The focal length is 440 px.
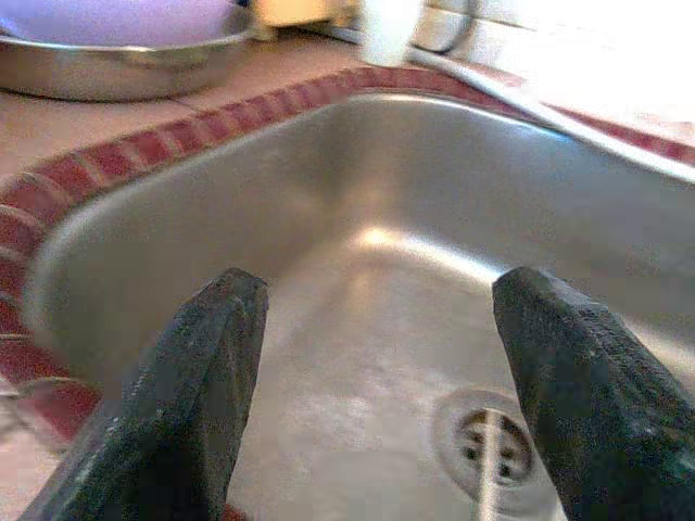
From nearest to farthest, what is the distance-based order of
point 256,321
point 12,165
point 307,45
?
point 256,321, point 12,165, point 307,45

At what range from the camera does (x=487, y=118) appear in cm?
32.7

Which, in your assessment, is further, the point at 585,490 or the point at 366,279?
the point at 366,279

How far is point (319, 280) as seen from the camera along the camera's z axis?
352 millimetres

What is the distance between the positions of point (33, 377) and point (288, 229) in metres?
0.221

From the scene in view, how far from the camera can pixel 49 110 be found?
0.665ft

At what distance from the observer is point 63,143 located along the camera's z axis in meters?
0.181

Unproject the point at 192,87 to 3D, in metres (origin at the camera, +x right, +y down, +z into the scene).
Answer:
(-0.085, -0.092, 0.237)

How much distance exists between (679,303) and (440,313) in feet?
0.562

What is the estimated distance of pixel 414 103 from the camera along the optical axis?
1.098 feet

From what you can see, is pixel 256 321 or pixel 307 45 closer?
pixel 256 321

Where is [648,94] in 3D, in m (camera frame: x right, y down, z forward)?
(0.239, -0.128, 0.345)

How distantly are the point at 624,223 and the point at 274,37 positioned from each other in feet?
0.998

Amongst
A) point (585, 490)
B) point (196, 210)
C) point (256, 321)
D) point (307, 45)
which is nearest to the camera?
point (585, 490)

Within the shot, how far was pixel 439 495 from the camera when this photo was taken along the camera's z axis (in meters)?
0.253

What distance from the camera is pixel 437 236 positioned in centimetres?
38.8

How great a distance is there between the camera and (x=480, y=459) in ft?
0.893

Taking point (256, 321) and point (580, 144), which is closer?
point (256, 321)

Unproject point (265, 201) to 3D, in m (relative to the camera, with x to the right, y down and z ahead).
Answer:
(-0.052, -0.034, 0.276)

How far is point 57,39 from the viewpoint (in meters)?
0.206

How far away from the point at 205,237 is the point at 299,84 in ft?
0.414

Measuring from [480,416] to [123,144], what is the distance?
0.267 m

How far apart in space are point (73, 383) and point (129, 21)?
7.15 inches
